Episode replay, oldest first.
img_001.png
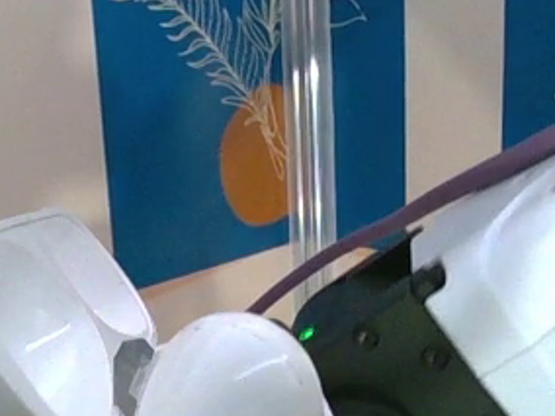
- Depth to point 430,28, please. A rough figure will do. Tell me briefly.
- Maybe 80 centimeters.
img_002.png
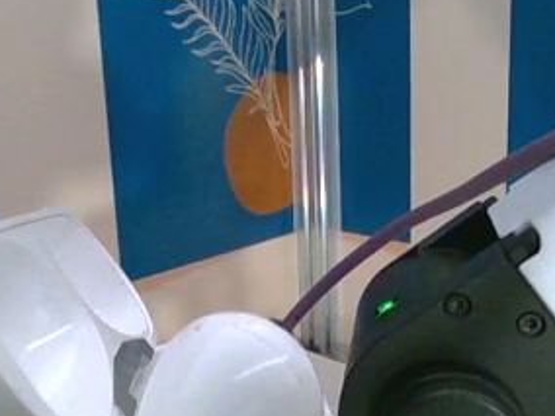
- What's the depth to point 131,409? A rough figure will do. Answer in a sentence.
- It's roughly 7 centimeters from the lens.
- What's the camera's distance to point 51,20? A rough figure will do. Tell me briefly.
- Close to 67 centimeters.
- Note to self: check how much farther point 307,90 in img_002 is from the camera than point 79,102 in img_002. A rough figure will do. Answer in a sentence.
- Point 307,90 in img_002 is 20 centimeters farther back.
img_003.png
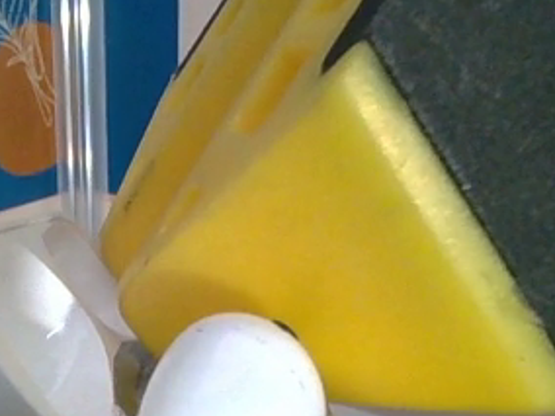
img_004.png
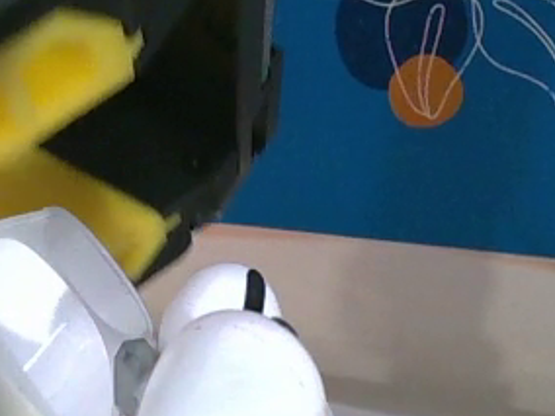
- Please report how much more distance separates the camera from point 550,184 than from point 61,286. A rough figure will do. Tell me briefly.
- by 56 centimeters
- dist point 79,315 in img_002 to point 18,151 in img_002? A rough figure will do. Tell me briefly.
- About 62 centimeters.
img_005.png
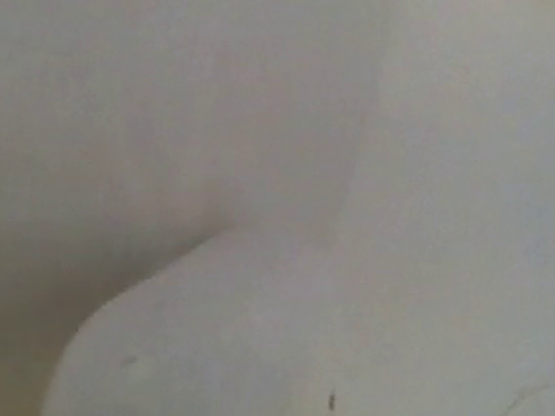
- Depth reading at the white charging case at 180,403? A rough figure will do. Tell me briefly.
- Approximately 5 centimeters.
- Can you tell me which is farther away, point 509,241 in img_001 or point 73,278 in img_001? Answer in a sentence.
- Point 509,241 in img_001 is the farther one.
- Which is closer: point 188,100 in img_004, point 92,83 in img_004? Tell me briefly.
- Point 92,83 in img_004, by the look of it.
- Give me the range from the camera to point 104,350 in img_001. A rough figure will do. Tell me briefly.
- 7 centimeters from the camera.
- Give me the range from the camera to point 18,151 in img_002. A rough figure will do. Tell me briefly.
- 66 centimeters, roughly.
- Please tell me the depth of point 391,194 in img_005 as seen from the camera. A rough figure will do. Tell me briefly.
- About 12 centimeters from the camera.
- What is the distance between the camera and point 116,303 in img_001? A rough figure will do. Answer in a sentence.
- The camera is 9 centimeters from point 116,303 in img_001.
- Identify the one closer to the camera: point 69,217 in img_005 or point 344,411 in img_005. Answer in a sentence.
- Point 69,217 in img_005 is closest.
